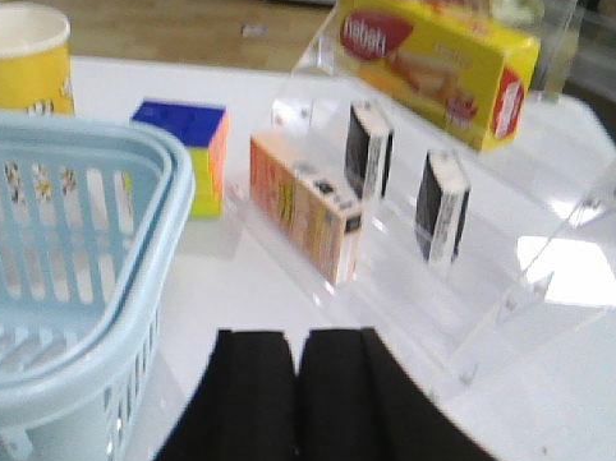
**Let me know the depth of the point at [205, 276]. [centimeters] Number only.**
57.3

**Let me know the depth of the point at [132, 86]. [centimeters] Number only.**
85.8

**Let me know the depth of the point at [399, 459]. [centimeters] Number only.**
7.8

**Let me know the depth of the point at [4, 176]. [centimeters] Number only.**
42.6

**Let me know the depth of the point at [239, 233]. [centimeters] Number only.**
62.4

**Let me know the depth of the point at [86, 261]. [centimeters] Number only.**
48.3

**Looking at this photo, what's the depth of the point at [145, 332], in centimeters? Number only.**
29.6

